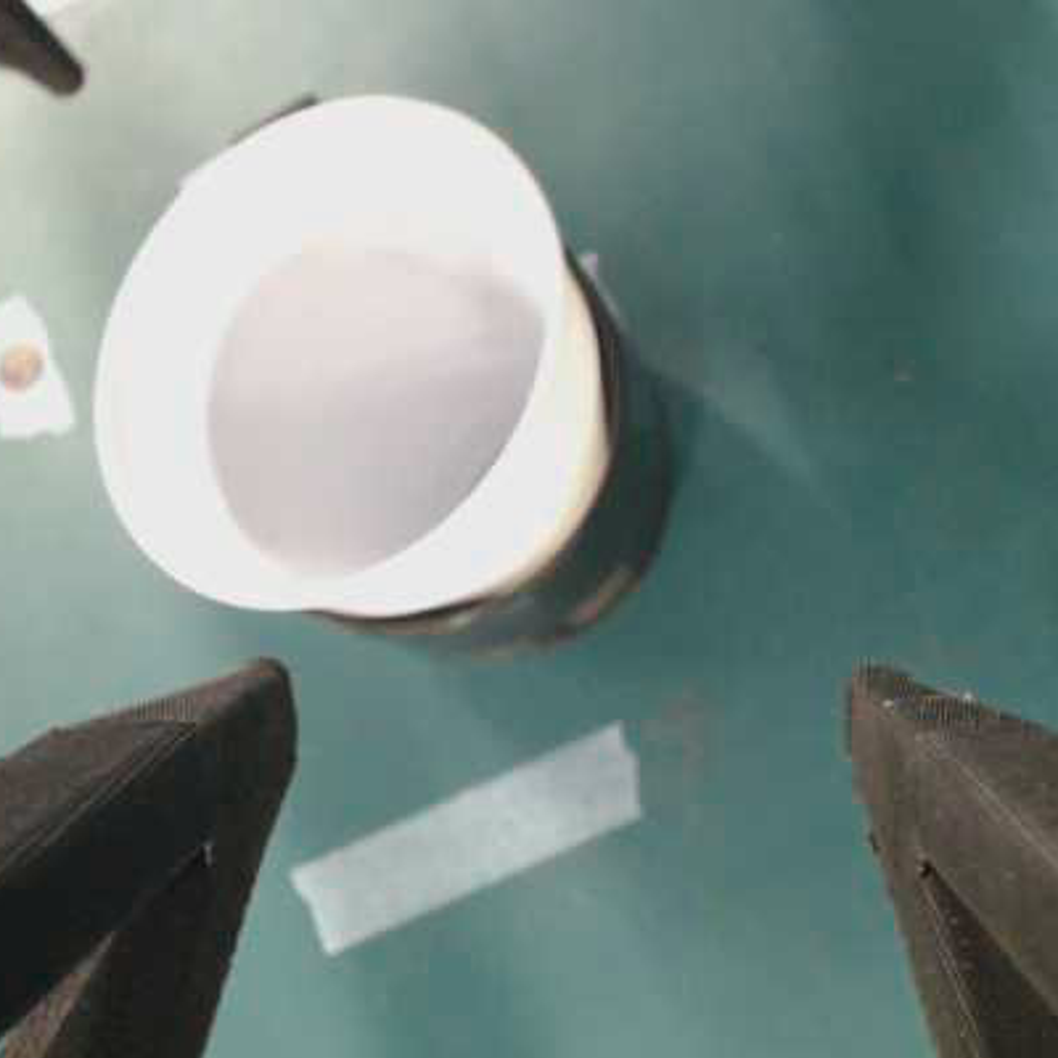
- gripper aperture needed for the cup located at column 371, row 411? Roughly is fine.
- 90 mm
